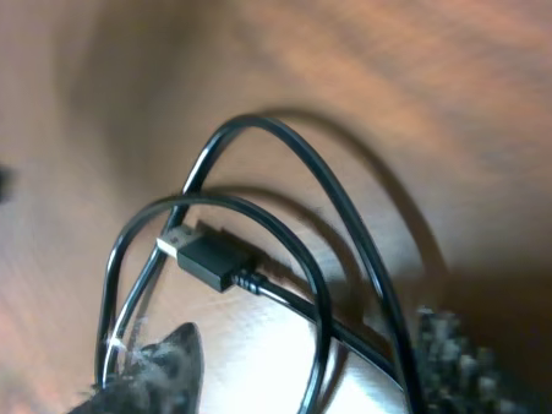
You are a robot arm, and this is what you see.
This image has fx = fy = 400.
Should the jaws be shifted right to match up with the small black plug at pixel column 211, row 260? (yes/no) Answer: no
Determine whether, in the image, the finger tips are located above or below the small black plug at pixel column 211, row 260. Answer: below
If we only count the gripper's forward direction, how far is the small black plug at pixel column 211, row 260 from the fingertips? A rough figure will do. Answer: approx. 4 cm
